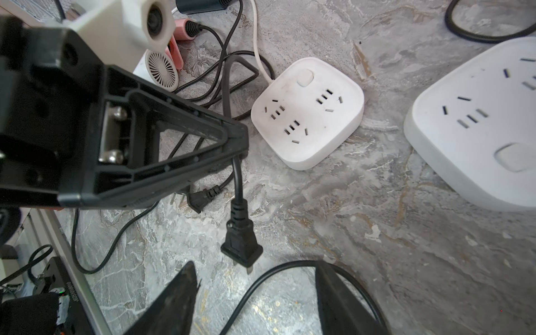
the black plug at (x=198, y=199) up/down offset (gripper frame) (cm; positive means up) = -5
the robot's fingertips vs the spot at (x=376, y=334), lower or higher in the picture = higher
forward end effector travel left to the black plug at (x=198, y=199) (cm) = 12
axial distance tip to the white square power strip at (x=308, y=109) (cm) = 13
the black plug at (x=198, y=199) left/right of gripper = left
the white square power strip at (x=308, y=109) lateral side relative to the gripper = right
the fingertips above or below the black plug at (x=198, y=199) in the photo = below
